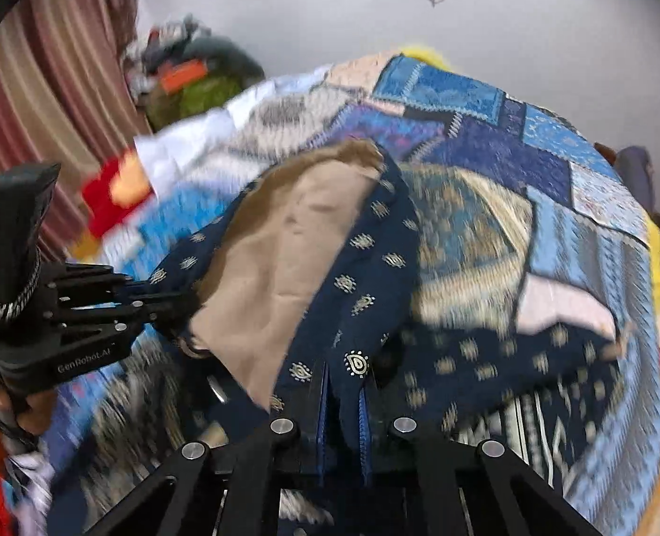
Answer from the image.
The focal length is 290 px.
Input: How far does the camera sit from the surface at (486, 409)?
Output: 12.9 centimeters
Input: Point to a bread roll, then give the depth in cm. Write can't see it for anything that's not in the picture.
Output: can't see it
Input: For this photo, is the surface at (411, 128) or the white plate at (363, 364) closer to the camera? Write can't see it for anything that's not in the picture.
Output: can't see it
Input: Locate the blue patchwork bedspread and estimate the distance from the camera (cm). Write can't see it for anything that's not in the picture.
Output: (526, 163), 30.8 centimeters
